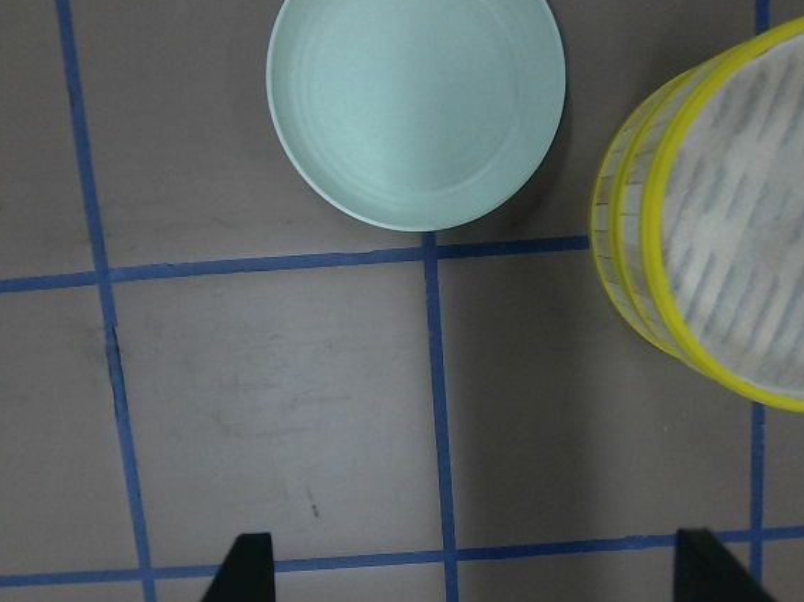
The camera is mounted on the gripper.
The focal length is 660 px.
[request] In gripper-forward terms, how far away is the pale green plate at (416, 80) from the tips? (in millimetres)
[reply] 318mm
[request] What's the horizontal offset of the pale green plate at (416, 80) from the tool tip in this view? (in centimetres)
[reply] left 1.4cm
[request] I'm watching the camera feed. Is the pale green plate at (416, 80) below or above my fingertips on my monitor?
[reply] above
